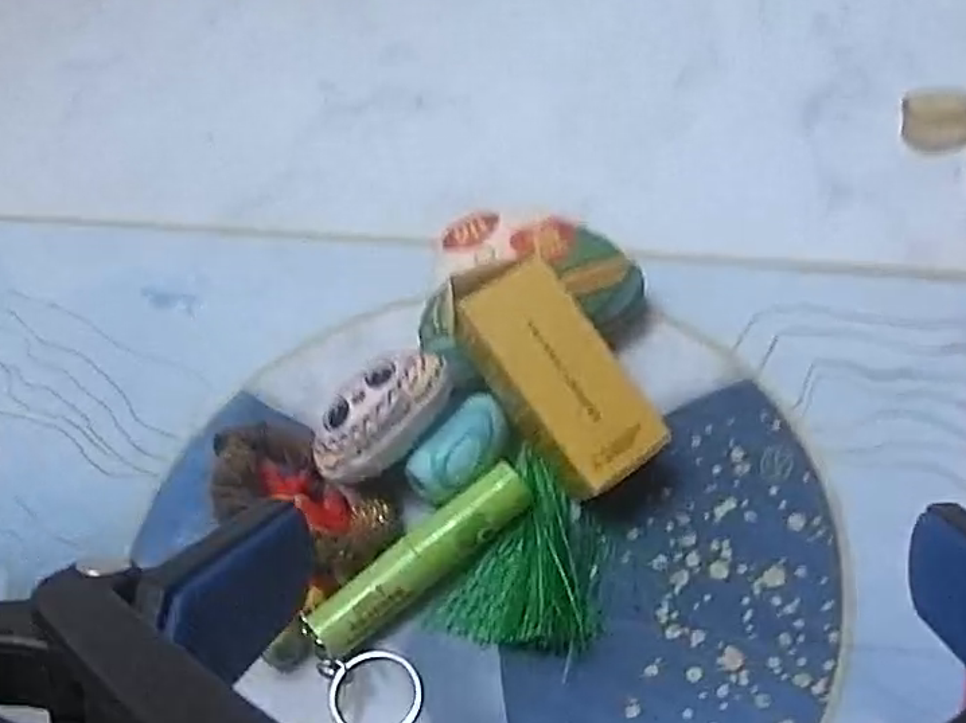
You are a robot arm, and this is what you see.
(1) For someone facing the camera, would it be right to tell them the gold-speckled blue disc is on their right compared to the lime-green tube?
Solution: no
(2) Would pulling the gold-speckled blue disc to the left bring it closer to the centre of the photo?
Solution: yes
